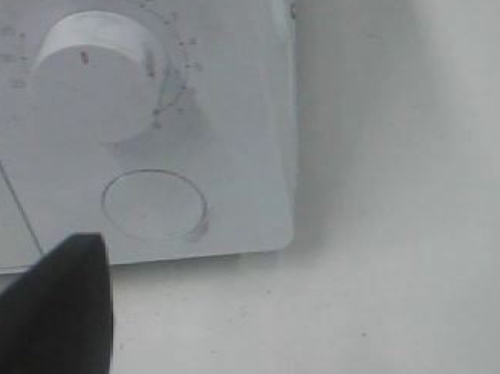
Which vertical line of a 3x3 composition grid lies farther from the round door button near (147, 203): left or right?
right
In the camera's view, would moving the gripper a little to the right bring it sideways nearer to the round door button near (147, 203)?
no
